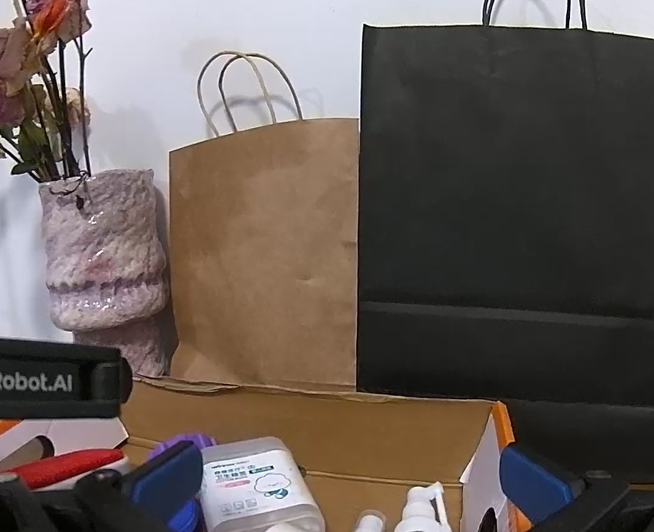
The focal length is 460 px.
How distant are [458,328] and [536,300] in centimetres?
5.5

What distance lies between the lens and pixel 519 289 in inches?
10.81

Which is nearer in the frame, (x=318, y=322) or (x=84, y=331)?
(x=318, y=322)

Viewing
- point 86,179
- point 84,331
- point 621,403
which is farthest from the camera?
point 84,331

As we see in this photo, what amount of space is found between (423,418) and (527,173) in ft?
0.565

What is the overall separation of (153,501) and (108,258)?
344 millimetres

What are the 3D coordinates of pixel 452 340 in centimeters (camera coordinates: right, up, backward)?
(8.3, -4.8, -29.1)

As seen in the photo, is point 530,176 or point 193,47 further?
point 193,47

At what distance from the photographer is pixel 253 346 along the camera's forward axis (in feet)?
1.234

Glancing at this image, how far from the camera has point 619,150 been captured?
0.793ft

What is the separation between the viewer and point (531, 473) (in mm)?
101

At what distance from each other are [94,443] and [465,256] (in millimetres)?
316

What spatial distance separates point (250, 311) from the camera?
14.85 inches

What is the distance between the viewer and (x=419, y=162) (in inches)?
11.39

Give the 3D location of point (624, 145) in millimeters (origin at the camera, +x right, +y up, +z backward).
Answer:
(186, 85, -240)

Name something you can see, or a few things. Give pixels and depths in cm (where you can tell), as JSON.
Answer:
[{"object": "clear container", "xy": [254, 493]}, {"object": "white spray bottle", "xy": [419, 530], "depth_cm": 20.3}]

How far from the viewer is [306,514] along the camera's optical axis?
20.7 centimetres

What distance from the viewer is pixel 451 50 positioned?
0.276 metres
